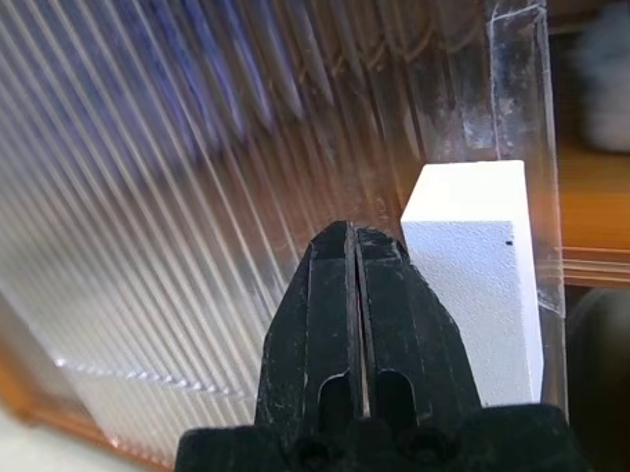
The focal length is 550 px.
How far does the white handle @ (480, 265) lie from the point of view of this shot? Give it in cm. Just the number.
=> 10.8
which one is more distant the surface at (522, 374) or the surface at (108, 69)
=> surface at (108, 69)
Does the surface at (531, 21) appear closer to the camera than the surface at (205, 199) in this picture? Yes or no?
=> yes
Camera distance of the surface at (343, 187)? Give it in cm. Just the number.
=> 14.4
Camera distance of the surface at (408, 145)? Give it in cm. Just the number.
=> 14.0
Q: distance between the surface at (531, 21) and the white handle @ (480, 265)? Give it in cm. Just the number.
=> 5.7
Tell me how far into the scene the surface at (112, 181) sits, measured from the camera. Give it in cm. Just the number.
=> 18.8
